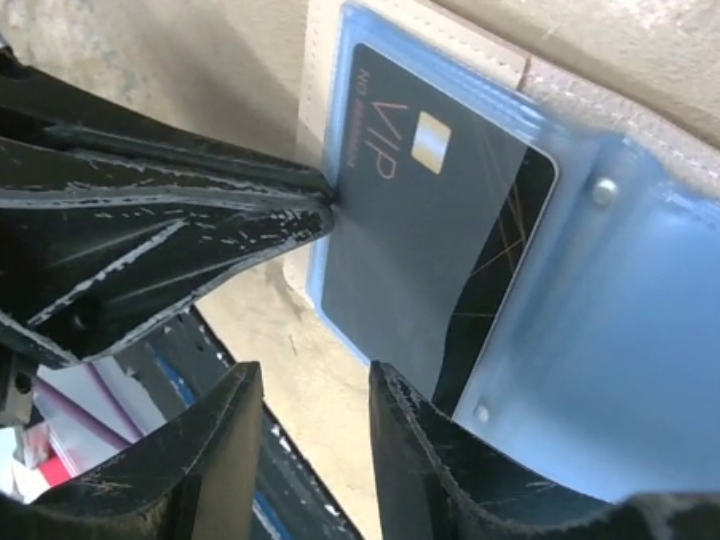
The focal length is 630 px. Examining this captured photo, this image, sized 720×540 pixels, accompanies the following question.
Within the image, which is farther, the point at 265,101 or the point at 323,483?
the point at 323,483

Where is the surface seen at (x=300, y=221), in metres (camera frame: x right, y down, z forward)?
(-0.015, -0.012, 0.158)

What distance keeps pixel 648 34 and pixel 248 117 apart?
0.12 metres

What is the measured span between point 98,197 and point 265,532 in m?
0.24

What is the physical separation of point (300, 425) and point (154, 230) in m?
0.13

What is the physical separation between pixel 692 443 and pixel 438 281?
6.2 cm

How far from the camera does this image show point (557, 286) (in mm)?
130

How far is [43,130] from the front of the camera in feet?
0.43

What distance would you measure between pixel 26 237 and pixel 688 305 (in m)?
0.14

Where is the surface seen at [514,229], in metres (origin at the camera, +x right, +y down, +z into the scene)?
(0.031, -0.008, 0.131)

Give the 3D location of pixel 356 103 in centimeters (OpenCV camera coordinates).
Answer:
(-0.1, -4.0, 15.1)

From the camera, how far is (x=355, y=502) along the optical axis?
0.25 meters

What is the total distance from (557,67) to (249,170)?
0.236 ft

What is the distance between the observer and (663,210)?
11.0cm

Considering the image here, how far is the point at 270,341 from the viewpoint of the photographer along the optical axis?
240mm

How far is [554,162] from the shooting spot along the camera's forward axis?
0.12 m

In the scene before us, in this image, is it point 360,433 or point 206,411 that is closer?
point 206,411

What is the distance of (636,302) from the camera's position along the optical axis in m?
0.12

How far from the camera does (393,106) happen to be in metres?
0.14

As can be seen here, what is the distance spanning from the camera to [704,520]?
33 mm

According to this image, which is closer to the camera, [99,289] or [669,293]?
[669,293]

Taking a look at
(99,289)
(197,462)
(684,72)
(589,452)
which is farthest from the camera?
(99,289)

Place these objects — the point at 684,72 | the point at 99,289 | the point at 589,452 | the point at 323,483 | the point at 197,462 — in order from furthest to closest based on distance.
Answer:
the point at 323,483
the point at 99,289
the point at 589,452
the point at 684,72
the point at 197,462
